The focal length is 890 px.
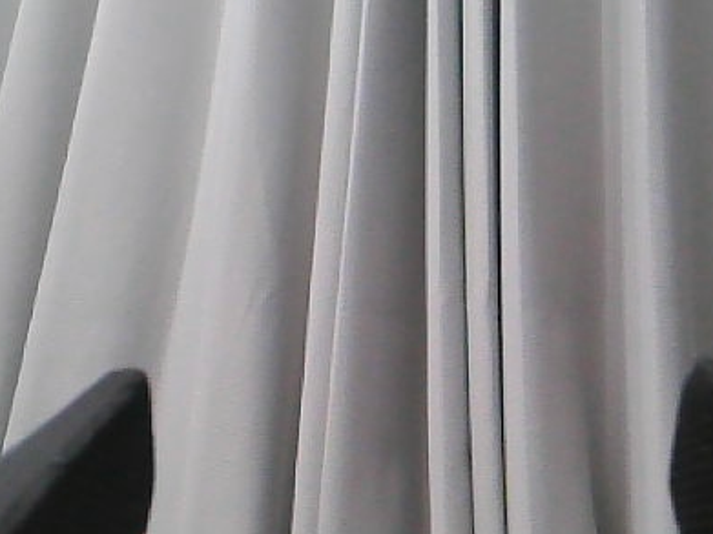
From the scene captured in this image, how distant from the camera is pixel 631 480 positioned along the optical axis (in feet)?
2.006

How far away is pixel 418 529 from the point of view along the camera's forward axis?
0.703 m

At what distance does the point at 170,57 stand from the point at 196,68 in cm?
2.9

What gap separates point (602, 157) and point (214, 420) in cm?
38.2

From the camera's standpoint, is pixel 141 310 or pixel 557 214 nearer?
pixel 557 214

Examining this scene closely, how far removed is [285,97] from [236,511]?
1.142 ft

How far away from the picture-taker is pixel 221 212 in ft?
2.612

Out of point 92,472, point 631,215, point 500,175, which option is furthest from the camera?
point 500,175

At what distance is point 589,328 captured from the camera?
64.2 cm

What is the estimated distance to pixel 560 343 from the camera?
0.635 meters

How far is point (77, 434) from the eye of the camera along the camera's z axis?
0.098 meters

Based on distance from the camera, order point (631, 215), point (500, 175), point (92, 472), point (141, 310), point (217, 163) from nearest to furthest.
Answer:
point (92, 472) → point (631, 215) → point (500, 175) → point (217, 163) → point (141, 310)

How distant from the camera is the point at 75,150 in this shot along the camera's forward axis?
0.895 metres

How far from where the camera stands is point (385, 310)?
71.9cm

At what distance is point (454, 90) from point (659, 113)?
16.7cm

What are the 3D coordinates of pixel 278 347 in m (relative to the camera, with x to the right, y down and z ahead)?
(-0.066, 0.067, 0.774)

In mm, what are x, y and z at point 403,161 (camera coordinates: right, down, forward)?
(39, -87, 727)

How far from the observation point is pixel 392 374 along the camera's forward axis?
0.716m

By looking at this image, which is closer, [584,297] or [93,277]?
[584,297]

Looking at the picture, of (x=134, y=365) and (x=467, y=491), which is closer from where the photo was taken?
(x=467, y=491)

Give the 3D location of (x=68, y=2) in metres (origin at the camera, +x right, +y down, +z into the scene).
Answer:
(-0.305, -0.282, 0.959)

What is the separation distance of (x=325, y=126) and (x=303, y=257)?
4.59 inches

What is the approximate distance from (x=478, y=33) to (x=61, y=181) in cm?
48.9
